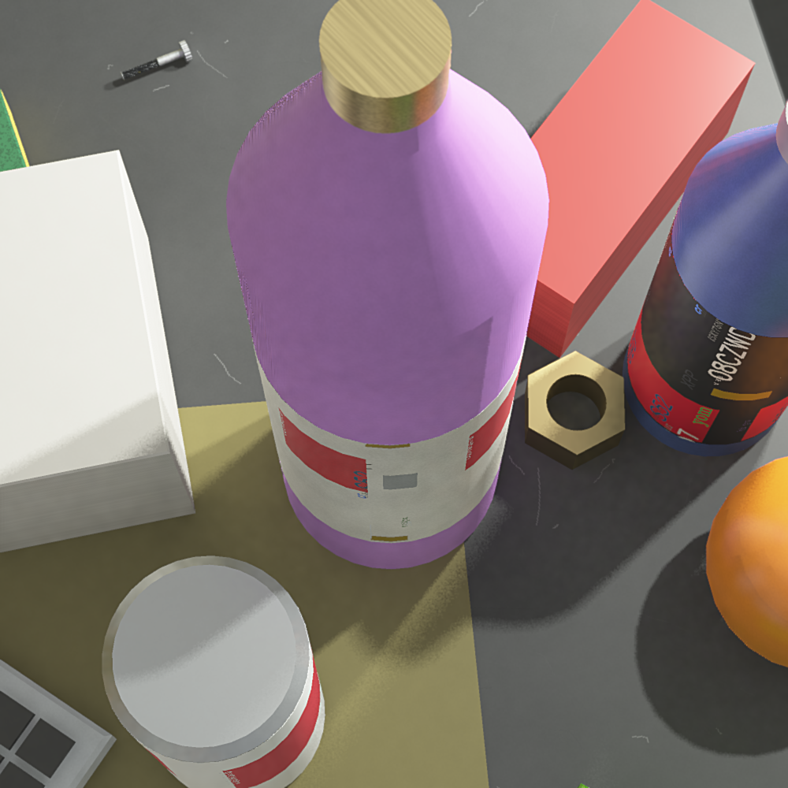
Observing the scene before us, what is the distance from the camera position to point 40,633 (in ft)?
2.054

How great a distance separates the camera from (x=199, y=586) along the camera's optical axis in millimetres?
508

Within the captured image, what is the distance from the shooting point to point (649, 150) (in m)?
0.638

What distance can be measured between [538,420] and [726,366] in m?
0.097

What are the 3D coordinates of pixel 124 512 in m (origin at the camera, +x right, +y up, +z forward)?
(-0.106, -0.047, 0.623)

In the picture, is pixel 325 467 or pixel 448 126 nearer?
pixel 448 126

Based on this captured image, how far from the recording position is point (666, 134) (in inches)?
25.20

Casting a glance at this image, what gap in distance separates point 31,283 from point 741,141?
264 mm

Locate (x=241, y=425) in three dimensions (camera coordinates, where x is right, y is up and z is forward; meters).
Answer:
(-0.063, -0.013, 0.656)

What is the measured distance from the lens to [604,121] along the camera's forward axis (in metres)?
0.642

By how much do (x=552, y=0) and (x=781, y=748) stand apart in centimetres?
34.8

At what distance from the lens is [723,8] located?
2.387ft

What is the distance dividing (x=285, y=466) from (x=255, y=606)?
0.282 ft

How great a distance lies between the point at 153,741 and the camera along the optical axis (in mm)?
492

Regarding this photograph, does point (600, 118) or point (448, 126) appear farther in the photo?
point (600, 118)

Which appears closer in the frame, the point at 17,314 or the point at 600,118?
the point at 17,314

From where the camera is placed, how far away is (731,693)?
0.618 m
